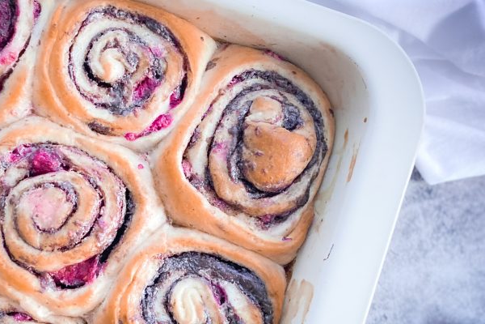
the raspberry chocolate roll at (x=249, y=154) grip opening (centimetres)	8.0
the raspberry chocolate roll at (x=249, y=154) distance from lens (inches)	18.7
